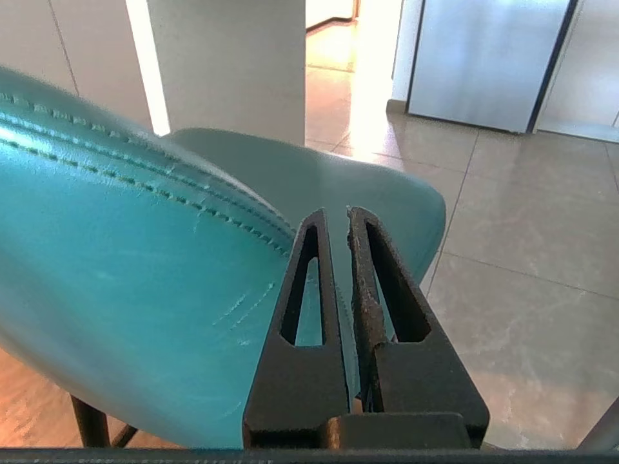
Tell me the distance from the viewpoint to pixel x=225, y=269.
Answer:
About 0.139 metres.
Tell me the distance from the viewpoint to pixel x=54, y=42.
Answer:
About 1.503 metres.
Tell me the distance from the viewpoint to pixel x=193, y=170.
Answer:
About 0.117 metres.
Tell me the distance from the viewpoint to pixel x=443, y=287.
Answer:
About 1.215 metres.
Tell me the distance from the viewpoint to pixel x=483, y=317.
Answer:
About 1.119 metres.
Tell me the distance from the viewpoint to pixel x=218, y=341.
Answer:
About 0.167 metres.
